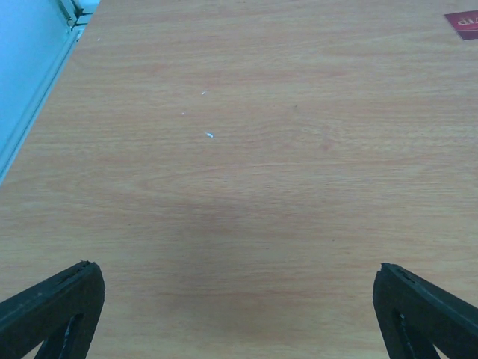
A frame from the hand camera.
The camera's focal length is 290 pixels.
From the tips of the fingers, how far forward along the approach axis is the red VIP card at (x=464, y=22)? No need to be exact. About 32 centimeters, forward only.
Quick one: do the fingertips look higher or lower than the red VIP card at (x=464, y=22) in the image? In the image, the fingertips appear lower than the red VIP card at (x=464, y=22).
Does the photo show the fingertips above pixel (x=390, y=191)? No.
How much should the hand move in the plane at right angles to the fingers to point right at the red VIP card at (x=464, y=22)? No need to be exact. Approximately 26 centimeters right and 9 centimeters up.
